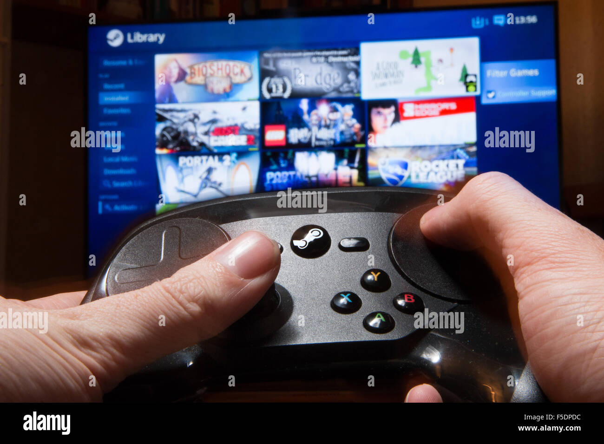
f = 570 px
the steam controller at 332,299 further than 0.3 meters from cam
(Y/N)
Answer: N
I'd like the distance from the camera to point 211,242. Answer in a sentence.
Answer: From the lens, point 211,242 is about 0.211 meters away.
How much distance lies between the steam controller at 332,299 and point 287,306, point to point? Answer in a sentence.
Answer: Measured in 3D, the distance from the steam controller at 332,299 to point 287,306 is 0.016 meters.
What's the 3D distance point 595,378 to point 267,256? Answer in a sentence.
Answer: The distance from point 595,378 to point 267,256 is 0.105 meters.
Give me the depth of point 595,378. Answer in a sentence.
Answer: Measured from the camera, point 595,378 is 0.169 meters away.
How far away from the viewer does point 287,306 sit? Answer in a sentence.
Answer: The camera is separated from point 287,306 by 0.196 meters.
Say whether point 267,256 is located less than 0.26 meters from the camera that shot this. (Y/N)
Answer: Y
